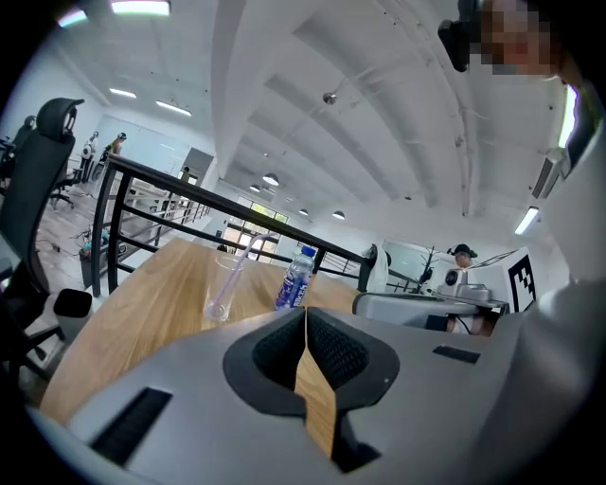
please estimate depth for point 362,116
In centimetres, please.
241.1 cm

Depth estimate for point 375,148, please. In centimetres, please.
319.1 cm

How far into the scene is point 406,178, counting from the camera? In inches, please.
146.8 in

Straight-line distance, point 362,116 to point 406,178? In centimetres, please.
247.6 cm

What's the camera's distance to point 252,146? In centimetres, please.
491.4 cm

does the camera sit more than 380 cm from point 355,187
yes

